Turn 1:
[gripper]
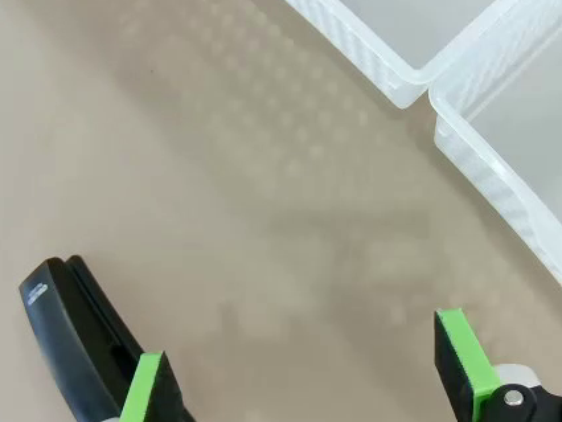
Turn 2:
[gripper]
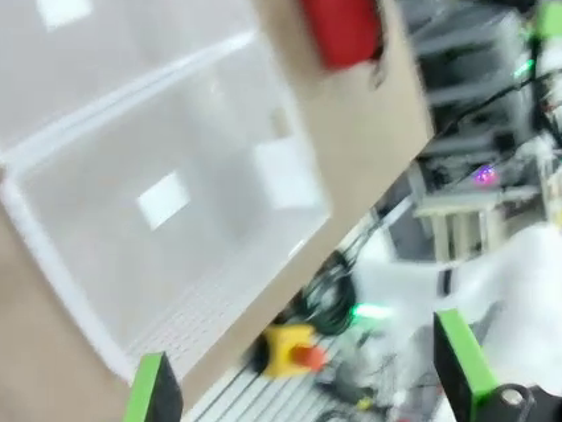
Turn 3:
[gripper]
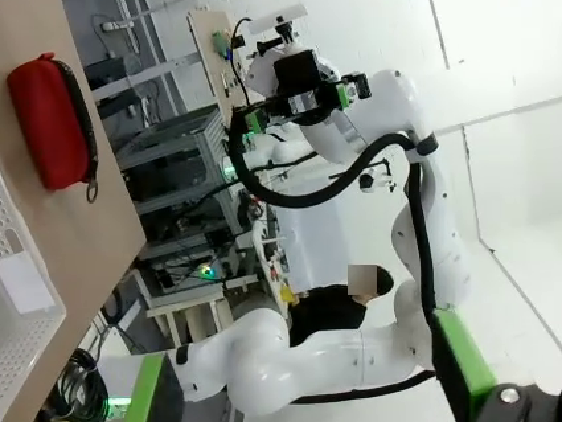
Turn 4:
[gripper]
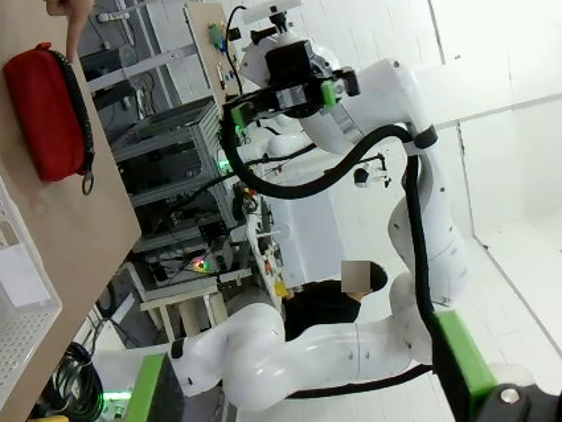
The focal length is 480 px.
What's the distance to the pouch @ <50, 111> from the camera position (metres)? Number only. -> 0.658
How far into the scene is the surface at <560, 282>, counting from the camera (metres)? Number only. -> 3.395
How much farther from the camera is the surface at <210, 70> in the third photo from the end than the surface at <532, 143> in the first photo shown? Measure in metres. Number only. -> 0.273
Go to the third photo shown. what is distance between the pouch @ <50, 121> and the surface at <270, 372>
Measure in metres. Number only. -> 0.549
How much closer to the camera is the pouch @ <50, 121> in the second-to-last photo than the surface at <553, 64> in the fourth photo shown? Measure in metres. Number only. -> 2.937
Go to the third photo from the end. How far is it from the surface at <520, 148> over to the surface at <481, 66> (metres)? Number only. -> 0.496
